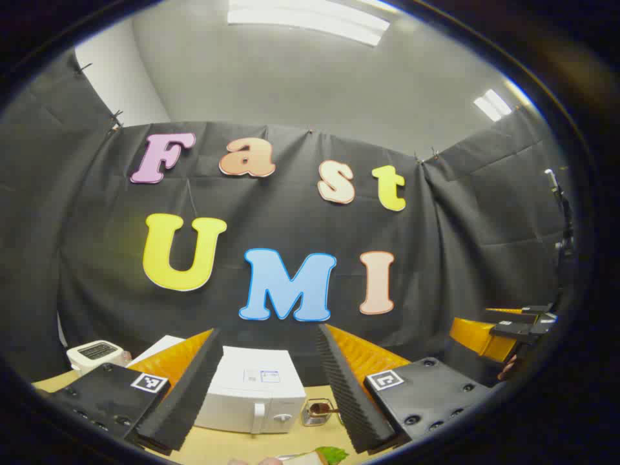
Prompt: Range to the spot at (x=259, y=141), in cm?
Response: about 91.1 centimeters

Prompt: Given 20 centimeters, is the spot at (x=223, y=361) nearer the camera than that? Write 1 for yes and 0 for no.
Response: 0

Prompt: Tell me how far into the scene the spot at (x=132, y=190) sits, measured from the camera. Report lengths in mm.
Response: about 661 millimeters

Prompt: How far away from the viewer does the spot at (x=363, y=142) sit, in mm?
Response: about 1144 millimeters

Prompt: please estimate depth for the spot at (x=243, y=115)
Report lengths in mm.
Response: about 2073 millimeters

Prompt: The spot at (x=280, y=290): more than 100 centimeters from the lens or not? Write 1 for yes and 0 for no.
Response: 0

